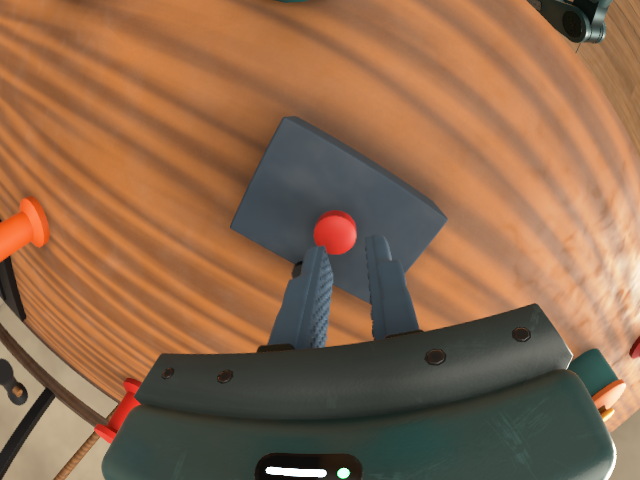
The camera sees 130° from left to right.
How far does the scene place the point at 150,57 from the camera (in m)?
0.180

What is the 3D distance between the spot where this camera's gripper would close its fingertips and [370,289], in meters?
0.049

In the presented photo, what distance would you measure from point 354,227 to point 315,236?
24mm

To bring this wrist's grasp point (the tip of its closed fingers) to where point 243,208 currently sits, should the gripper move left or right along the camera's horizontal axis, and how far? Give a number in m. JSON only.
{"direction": "left", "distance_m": 0.069}

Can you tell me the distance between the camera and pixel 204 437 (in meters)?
0.046

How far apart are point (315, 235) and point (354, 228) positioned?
2.4 cm

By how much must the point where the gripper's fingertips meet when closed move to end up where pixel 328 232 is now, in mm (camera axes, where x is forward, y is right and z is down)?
(16, -10, -14)

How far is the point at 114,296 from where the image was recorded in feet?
1.011

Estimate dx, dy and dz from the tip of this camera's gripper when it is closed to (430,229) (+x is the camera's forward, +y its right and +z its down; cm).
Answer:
(3.3, 6.1, -1.6)

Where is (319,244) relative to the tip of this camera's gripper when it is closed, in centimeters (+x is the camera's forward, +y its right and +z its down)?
(2.2, -1.6, -0.6)

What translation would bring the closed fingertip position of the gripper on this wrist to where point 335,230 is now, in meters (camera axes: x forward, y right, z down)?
(0.015, -0.006, -0.015)

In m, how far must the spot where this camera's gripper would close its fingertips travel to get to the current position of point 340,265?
0.053

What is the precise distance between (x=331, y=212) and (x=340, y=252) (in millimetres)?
25

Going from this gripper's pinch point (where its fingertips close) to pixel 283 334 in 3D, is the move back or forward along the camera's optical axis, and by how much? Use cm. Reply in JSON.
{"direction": "back", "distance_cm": 6.0}

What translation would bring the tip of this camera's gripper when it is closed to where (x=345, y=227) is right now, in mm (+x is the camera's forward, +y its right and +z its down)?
(14, 0, -16)

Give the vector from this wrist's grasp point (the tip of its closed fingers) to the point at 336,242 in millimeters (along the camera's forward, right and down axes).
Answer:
(19, -6, -8)

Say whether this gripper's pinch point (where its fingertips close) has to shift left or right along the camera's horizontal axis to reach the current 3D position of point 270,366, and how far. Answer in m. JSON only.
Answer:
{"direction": "left", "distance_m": 0.028}

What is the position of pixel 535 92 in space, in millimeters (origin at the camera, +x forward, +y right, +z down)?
(163, 179, -122)

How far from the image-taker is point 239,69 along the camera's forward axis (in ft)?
0.604

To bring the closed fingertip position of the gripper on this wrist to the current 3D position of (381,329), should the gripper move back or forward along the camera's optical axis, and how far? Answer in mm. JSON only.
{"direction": "back", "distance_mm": 69}
